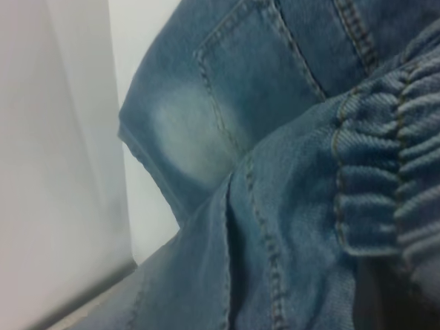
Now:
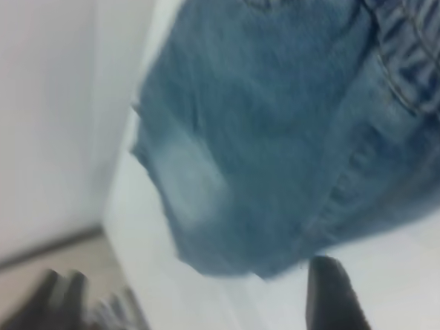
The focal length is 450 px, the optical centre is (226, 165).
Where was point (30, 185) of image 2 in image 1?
[48, 236]
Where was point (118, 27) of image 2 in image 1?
[89, 68]
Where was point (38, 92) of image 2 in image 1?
[31, 146]
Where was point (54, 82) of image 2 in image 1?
[43, 133]
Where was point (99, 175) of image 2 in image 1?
[113, 212]
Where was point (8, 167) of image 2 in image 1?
[22, 224]
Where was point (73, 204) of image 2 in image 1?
[96, 246]
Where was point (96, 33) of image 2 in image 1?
[70, 78]
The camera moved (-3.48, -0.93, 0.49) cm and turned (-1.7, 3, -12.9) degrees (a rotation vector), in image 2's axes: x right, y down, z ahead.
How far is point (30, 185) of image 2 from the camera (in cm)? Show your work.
Match in image 1: (48, 236)
Lens distortion: small
Corrected for the turn = (48, 236) rotated by (1.7, -3, 12.9) degrees = (11, 179)
Shift in x = 11 - 30 = -19 px
Pixels from centre = 11 - 226 = -215 px
Depth = (focal length · move right - pixels from centre · move ahead) / shift = (450 · (-3.48) - (-215) · 0.49) / (-19) = (-1566 - (-105.35)) / (-19) = -1460.65 / (-19) = 76.9 cm
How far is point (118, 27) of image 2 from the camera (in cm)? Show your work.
Match in image 1: (89, 68)
Lens distortion: small
Corrected for the turn = (89, 68) rotated by (1.7, -3, 12.9) degrees = (89, 21)
Shift in x = 89 - 118 = -29 px
Pixels from centre = 89 - 226 = -137 px
Depth = (focal length · move right - pixels from centre · move ahead) / shift = (450 · (-3.48) - (-137) · 0.49) / (-29) = (-1566 - (-67.13)) / (-29) = -1498.87 / (-29) = 51.7 cm
